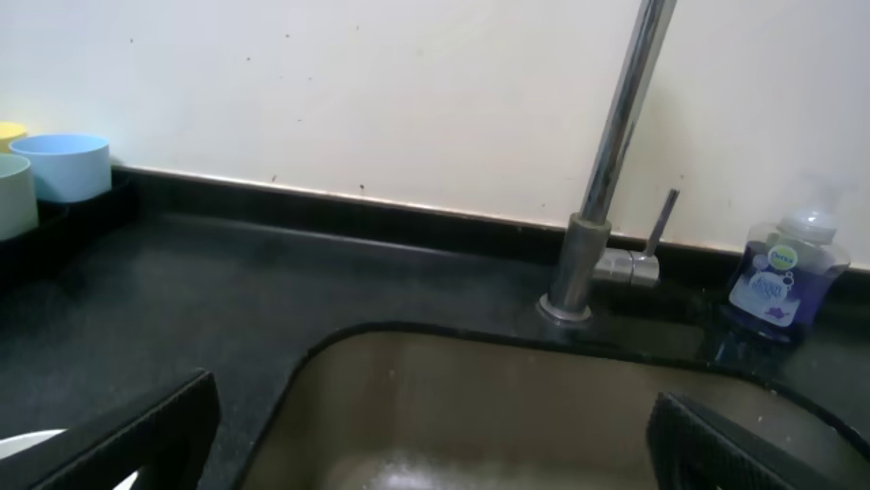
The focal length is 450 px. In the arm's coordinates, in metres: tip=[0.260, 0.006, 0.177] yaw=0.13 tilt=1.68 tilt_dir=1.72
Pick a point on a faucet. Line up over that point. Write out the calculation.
Faucet: at (613, 177)
Where the gripper would land: below the image
Gap right in the image ≈ 0.113 m
Gap up in the image ≈ 0.241 m
Image right, in the arm's axes = (cos(yaw), sin(yaw)) = (cos(0.13), sin(0.13)) = (0.992, 0.130)
Image up, in the arm's axes = (-sin(yaw), cos(yaw)) = (-0.130, 0.992)
Move = gap right × image right + gap up × image up = 0.113 × (0.992, 0.130) + 0.241 × (-0.130, 0.992) = (0.081, 0.254) m
Target = tip + move = (0.260, 0.006) + (0.081, 0.254) = (0.341, 0.260) m
Distance to move = √(0.081² + 0.254²) = 0.267 m
Lined up to begin with (within 0.02 m)? 0.267 ≥ 0.02, so no
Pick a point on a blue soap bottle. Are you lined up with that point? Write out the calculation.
Blue soap bottle: at (780, 278)
Where the gripper would land: below the image
Gap right in the image ≈ 0.265 m
Gap up in the image ≈ 0.244 m
Image right, in the arm's axes = (cos(yaw), sin(yaw)) = (cos(0.13), sin(0.13)) = (0.992, 0.130)
Image up, in the arm's axes = (-sin(yaw), cos(yaw)) = (-0.130, 0.992)
Move = gap right × image right + gap up × image up = 0.265 × (0.992, 0.130) + 0.244 × (-0.130, 0.992) = (0.231, 0.276) m
Target = tip + move = (0.260, 0.006) + (0.231, 0.276) = (0.491, 0.282) m
Distance to move = √(0.231² + 0.276²) = 0.360 m
Lined up (within 0.02 m)? 0.360 ≥ 0.02, so no
